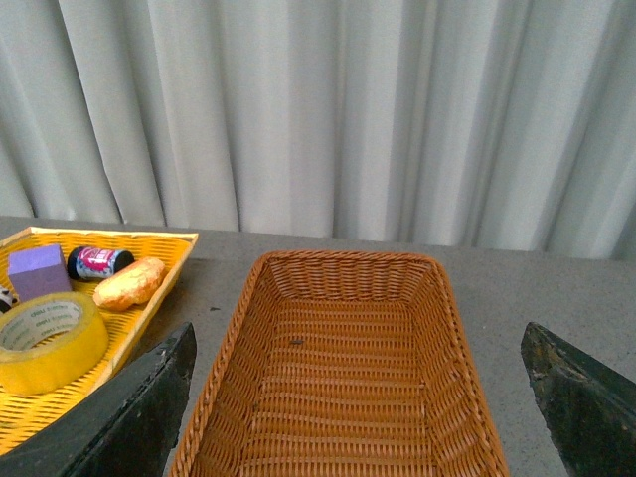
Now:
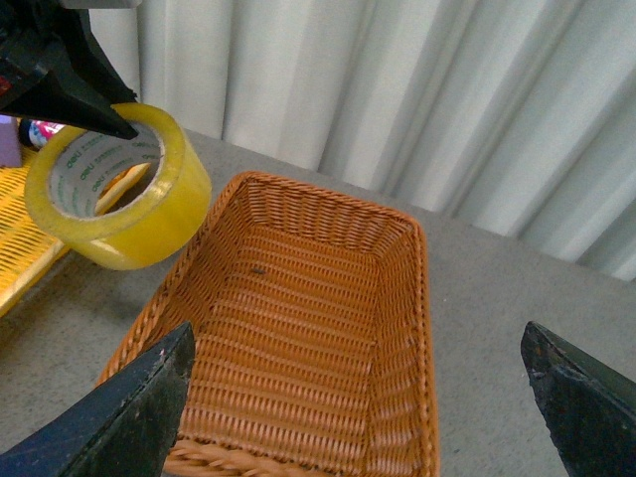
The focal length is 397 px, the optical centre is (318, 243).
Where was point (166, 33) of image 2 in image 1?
[174, 154]
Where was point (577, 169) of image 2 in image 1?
[577, 170]
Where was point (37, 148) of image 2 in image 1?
[84, 279]
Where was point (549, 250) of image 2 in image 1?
[577, 253]
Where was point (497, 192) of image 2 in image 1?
[507, 211]
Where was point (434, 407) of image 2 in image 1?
[495, 435]
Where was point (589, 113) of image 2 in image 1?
[567, 119]
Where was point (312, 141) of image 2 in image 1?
[320, 211]
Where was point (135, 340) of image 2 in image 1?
[195, 430]
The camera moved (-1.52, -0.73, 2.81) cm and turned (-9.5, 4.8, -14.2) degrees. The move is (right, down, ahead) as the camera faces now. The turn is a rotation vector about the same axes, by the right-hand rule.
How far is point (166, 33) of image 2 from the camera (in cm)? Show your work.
In image 1: (174, 154)
Lens distortion: small
Without the rotation = (174, 154) rotated by (9.5, -4.8, 14.2) degrees = (163, 37)
Parallax in y = 37 - 33 = 4 px, too small to triangulate
Estimated depth ~ 56.0 cm
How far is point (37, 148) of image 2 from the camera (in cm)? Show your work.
In image 1: (84, 279)
Lens distortion: small
Without the rotation = (84, 279) rotated by (9.5, -4.8, 14.2) degrees = (41, 147)
Parallax in x = 41 - 37 = 4 px, too small to triangulate
Estimated depth ~ 50.1 cm
